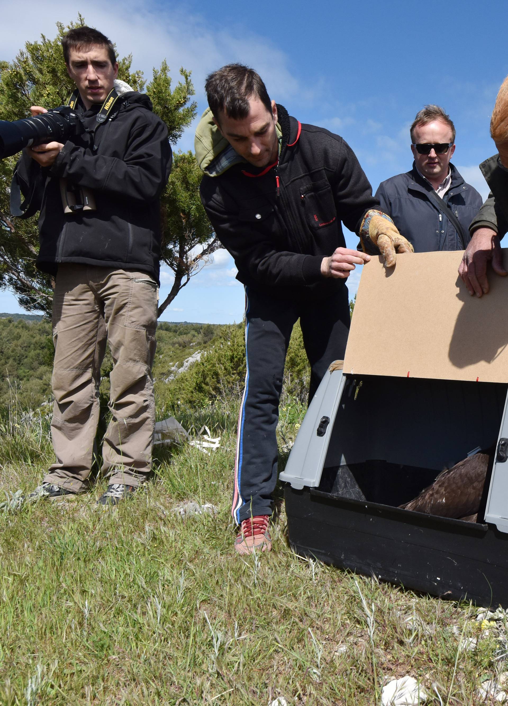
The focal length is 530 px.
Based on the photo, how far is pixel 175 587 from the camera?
1781mm

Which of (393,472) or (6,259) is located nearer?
(393,472)

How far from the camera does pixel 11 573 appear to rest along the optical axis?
193cm

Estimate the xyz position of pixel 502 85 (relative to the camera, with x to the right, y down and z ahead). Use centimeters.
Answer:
(65, -70, 139)

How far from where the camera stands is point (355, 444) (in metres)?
2.33

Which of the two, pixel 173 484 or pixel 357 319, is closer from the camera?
pixel 357 319

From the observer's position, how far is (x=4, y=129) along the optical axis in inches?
95.7

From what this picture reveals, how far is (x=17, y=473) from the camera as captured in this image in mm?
3090

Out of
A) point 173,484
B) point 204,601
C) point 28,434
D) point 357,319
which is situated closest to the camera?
point 204,601

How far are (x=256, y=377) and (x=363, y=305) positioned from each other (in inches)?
22.0

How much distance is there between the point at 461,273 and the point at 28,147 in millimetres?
2148

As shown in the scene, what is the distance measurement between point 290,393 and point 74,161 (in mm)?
5058

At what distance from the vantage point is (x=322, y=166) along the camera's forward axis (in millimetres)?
2359

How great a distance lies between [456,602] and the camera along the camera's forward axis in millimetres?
1678

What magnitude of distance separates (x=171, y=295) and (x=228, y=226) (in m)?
5.95

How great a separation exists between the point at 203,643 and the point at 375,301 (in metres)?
1.33

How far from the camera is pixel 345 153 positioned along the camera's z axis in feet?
7.89

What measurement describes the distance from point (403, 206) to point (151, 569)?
8.34ft

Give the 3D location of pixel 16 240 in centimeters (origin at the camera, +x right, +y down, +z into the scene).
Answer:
(-343, -163, 770)

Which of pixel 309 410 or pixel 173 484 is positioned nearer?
pixel 309 410

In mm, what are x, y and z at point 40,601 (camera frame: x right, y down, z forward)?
(-698, 815, 1745)

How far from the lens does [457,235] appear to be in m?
3.26

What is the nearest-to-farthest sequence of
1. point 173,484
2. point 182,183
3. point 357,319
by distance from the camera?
point 357,319, point 173,484, point 182,183
